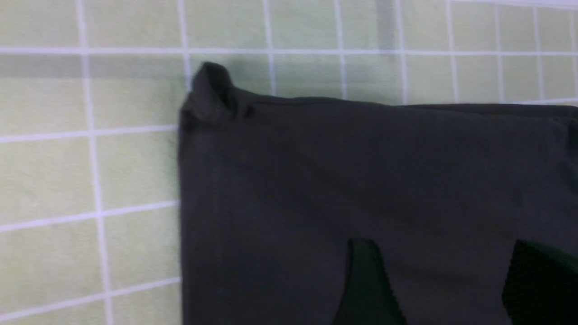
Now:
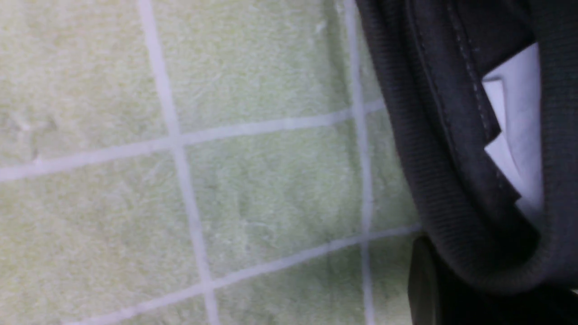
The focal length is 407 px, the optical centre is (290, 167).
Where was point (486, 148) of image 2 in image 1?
out of view
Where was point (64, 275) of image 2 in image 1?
out of view
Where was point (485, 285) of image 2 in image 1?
on the gripper
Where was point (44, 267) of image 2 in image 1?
out of view
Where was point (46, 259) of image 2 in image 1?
out of view
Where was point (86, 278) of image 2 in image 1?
out of view
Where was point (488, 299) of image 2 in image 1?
on the gripper
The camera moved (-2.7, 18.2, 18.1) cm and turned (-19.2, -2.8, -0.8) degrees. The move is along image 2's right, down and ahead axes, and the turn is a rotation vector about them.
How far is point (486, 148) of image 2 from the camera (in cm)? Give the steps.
In image 1: out of view, so can't triangulate
Depth by eye ≈ 9.1 cm
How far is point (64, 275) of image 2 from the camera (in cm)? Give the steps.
In image 1: out of view, so can't triangulate
Depth by eye ≈ 9.2 cm
